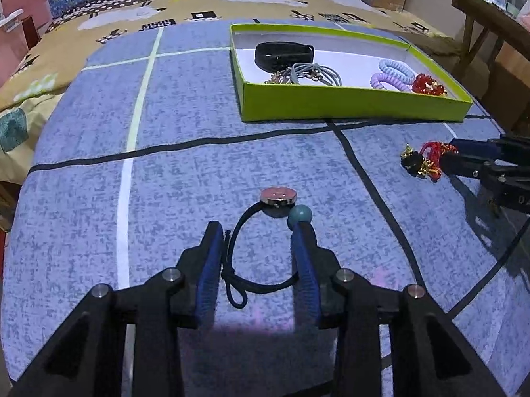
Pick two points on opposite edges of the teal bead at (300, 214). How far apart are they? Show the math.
Actual span ≈ 1.4 cm
Edges: (287, 221), (310, 210)
Span in pixels = √((310 − 287)² + (221 − 210)²) = 25 px
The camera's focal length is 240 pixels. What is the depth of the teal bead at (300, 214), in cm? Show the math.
Depth = focal length × actual span / span in pixels = 240 × 1.4 / 25 = 13.4 cm
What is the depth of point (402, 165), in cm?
16.8
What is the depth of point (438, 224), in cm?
13.3
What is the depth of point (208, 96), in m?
0.21
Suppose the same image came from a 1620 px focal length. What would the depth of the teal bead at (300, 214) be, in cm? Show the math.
Depth = focal length × actual span / span in pixels = 1620 × 1.4 / 25 = 90.7 cm
